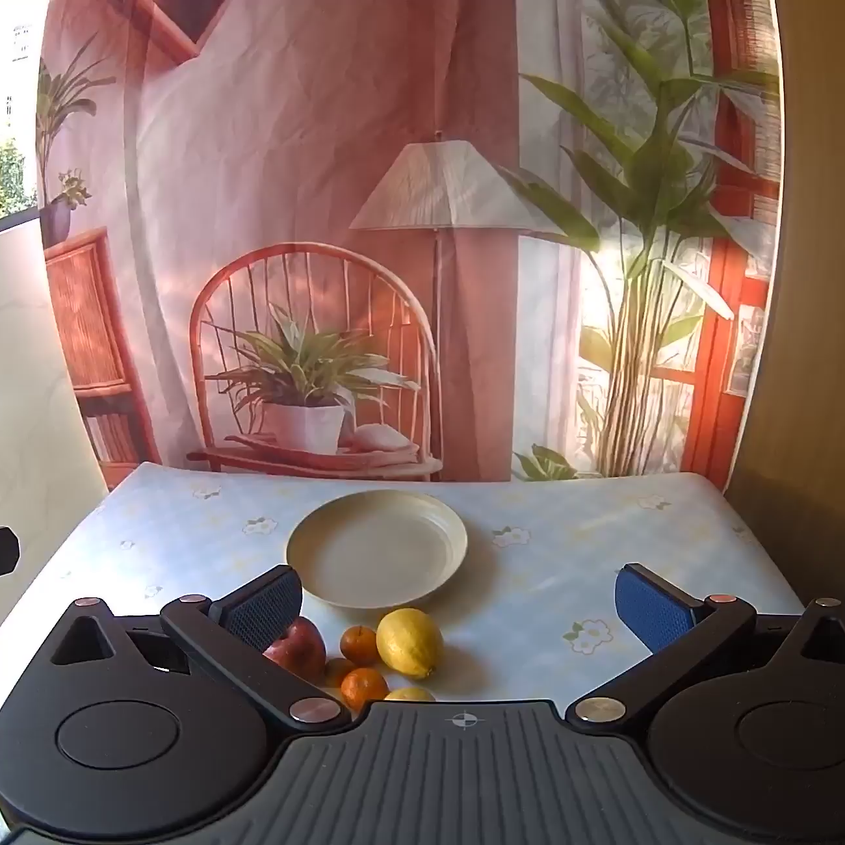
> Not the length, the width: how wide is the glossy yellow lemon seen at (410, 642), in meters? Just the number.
0.059
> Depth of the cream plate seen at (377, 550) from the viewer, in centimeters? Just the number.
52.8
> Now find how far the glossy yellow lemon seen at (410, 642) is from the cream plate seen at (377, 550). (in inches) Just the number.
7.0
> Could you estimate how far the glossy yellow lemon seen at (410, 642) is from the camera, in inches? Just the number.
14.3
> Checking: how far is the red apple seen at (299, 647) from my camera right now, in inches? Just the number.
13.8
